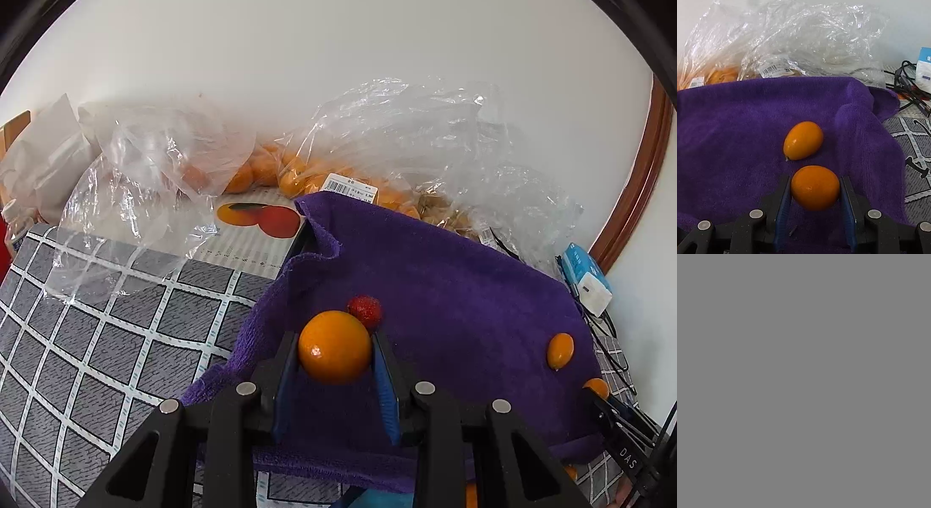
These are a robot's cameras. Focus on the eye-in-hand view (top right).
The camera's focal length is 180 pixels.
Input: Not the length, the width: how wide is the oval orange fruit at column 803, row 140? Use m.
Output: 0.041m
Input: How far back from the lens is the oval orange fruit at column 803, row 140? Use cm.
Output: 15.9cm
